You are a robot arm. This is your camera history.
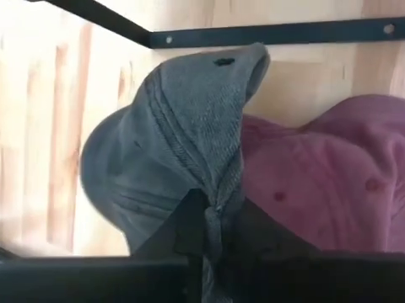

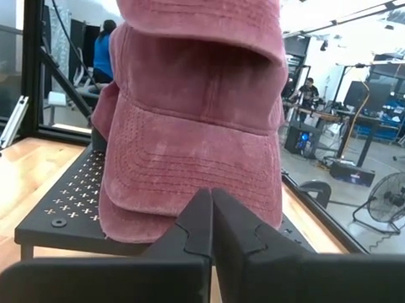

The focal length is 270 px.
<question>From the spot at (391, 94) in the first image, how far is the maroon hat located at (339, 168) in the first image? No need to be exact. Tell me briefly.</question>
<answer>I'd say 72 millimetres.</answer>
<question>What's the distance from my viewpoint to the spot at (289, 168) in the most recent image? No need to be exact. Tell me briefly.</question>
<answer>Looks like 4272 millimetres.</answer>
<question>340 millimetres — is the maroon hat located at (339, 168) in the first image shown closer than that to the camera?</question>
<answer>yes</answer>
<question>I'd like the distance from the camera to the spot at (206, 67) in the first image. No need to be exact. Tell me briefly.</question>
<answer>It's about 113 millimetres away.</answer>
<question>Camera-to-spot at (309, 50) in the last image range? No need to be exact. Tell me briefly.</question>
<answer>It's about 5461 millimetres away.</answer>
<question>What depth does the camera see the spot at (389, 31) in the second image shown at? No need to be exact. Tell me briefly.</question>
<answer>The depth is 4983 millimetres.</answer>
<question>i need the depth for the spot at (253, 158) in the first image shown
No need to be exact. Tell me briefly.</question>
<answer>Depth: 206 millimetres.</answer>
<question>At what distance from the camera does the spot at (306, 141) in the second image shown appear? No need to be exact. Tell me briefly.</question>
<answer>Roughly 5155 millimetres from the viewpoint.</answer>
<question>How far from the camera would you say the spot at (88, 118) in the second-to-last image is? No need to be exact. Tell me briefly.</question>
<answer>Somewhere near 294 millimetres.</answer>
